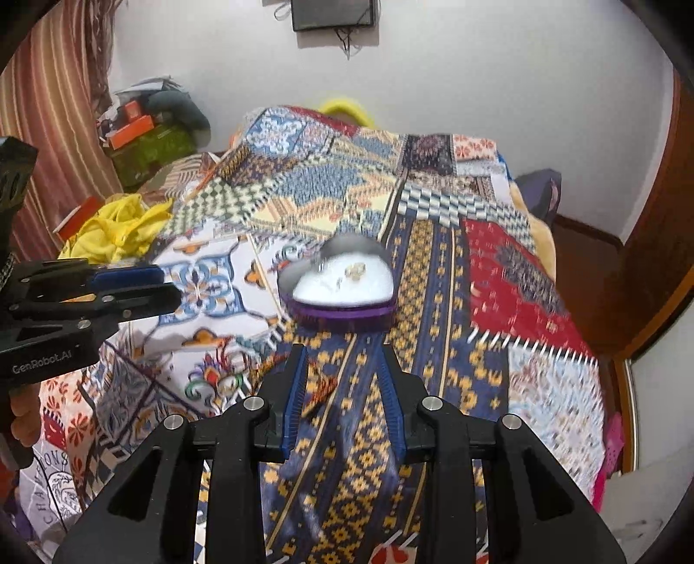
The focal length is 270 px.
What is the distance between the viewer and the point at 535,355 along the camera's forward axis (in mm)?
174

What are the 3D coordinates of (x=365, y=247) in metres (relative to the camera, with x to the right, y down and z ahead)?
(0.026, -0.037, 0.250)

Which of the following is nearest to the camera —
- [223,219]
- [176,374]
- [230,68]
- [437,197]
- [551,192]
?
[176,374]

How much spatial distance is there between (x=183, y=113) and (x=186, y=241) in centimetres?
159.1

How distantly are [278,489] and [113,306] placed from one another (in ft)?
0.467

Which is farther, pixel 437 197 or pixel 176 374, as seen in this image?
pixel 437 197

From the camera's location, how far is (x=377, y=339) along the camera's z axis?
0.205 metres

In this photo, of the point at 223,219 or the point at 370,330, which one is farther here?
the point at 223,219

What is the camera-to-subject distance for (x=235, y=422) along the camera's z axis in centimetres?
6.8

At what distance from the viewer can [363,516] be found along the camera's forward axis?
0.115 m

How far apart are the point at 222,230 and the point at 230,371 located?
18.7cm

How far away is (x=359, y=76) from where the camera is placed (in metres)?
1.052

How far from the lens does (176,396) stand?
170 millimetres

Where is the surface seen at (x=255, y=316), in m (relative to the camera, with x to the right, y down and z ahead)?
(-0.077, 0.027, 0.241)

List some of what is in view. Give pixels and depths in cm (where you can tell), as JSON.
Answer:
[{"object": "open heart-shaped purple jewelry box", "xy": [343, 300], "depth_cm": 21.3}, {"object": "pale wall", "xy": [477, 65]}, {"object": "patterned patchwork bedspread", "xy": [438, 282], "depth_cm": 23.9}]

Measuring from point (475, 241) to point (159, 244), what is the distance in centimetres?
45.7

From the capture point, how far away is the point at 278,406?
0.079 m

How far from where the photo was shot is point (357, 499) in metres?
0.124
